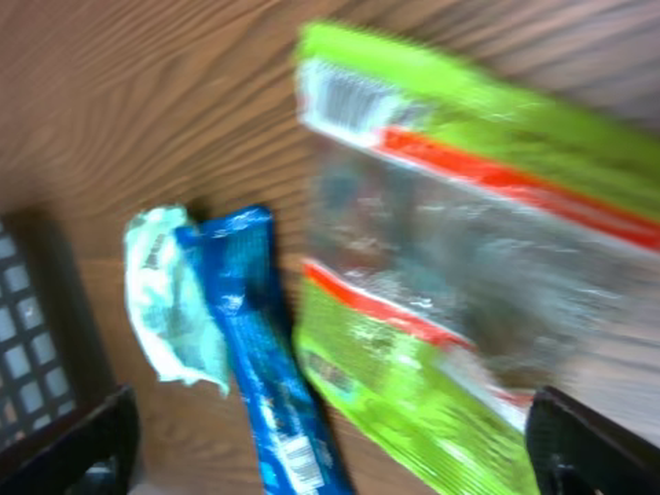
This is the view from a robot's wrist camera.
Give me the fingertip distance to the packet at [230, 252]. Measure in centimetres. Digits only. 15.3
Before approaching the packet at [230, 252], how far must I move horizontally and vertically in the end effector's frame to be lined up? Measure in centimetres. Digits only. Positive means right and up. (-5.4, -3.0)
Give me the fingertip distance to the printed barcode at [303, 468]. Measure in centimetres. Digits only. 19.4
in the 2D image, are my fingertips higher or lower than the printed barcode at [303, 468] higher
